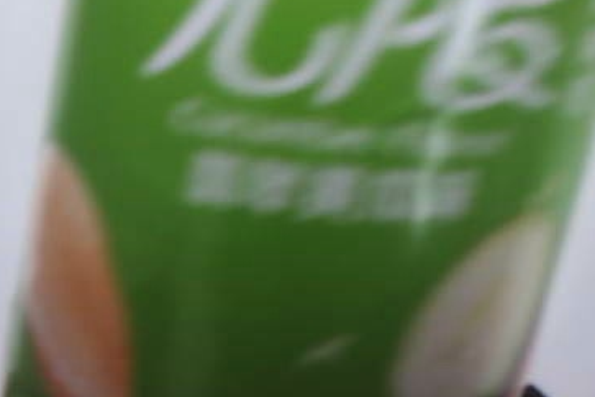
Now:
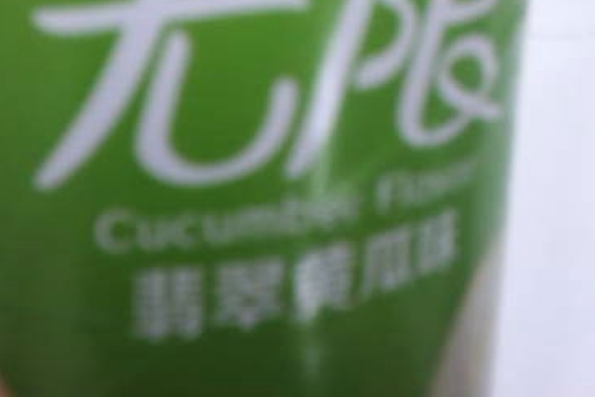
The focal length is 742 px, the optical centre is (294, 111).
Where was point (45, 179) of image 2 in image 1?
moved
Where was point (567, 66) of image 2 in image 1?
out of view
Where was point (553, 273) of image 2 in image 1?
out of view
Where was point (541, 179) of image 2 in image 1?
out of view
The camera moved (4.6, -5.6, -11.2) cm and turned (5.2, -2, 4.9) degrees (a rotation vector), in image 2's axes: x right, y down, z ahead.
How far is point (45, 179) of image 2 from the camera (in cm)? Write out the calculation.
In image 1: it moved, so can't triangulate
Depth ≈ 4.7 cm
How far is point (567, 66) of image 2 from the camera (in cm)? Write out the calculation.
In image 1: out of view, so can't triangulate
Depth ≈ 21.8 cm
